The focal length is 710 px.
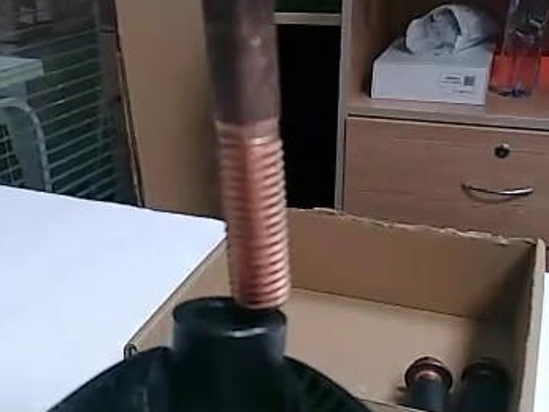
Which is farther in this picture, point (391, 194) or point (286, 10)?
point (286, 10)

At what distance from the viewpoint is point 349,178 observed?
4.107 ft

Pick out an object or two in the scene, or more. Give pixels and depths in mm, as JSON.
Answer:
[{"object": "drawer cabinet", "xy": [510, 192], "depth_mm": 1158}]

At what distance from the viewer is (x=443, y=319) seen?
1.293 ft

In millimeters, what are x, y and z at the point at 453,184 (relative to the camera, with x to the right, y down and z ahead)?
(292, -34, 1190)

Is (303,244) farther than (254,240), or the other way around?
(303,244)

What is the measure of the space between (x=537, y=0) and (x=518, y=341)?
3.117 feet

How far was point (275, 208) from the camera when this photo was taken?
0.396ft

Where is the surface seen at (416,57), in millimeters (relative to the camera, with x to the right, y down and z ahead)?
(240, -250, 1250)

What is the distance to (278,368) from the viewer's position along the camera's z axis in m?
0.126

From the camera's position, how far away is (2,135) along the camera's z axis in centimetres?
121.6

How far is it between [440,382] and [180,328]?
0.224m

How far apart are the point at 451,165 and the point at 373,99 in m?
0.186

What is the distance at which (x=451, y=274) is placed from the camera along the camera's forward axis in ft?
1.286

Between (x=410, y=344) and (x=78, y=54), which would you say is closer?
(x=410, y=344)

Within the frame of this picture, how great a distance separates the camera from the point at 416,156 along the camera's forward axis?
3.915 feet

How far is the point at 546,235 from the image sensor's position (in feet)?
3.839

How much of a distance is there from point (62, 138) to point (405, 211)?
2.103ft
